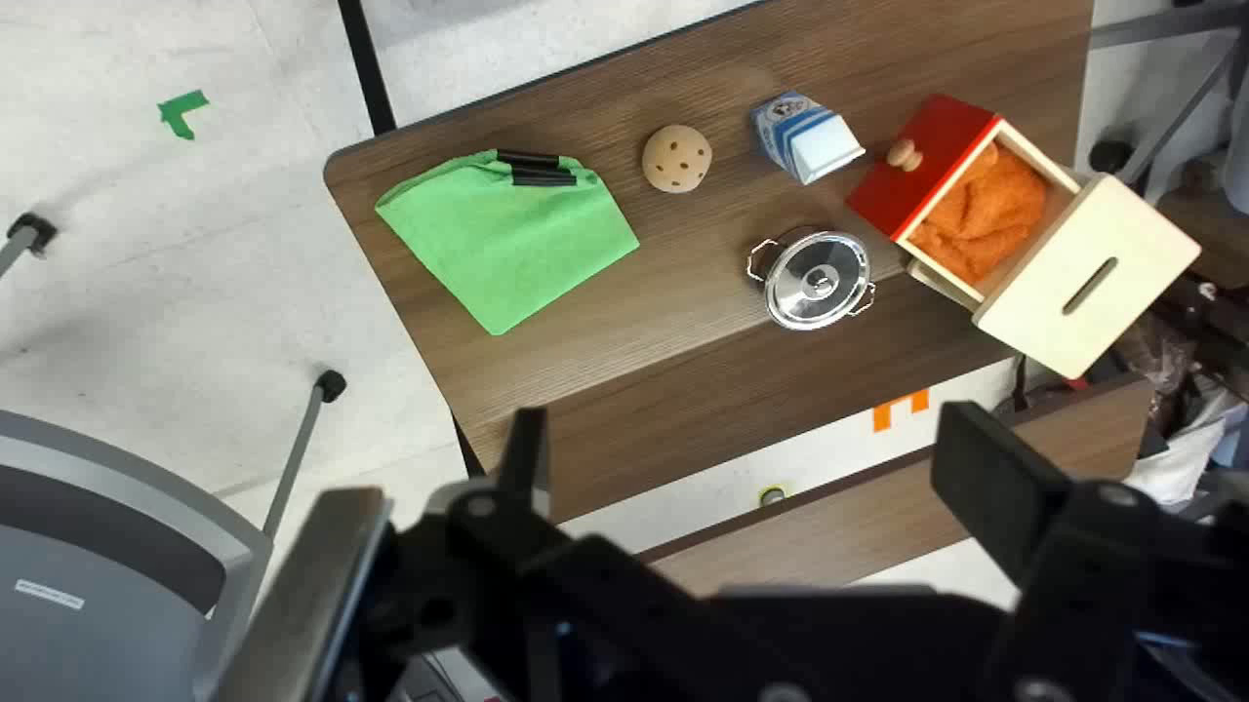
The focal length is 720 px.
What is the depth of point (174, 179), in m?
1.154
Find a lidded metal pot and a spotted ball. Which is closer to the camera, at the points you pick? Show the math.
Lidded metal pot: pixel (819, 284), depth ≈ 62.6 cm
Spotted ball: pixel (678, 158), depth ≈ 50.8 cm
Comparison: 50.8 < 62.6
Closer to the camera: spotted ball
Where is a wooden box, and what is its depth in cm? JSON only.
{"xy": [1059, 268], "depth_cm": 57.6}
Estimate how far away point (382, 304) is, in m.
1.355
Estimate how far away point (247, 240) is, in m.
1.236
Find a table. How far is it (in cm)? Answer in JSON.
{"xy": [664, 380], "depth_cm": 69.1}
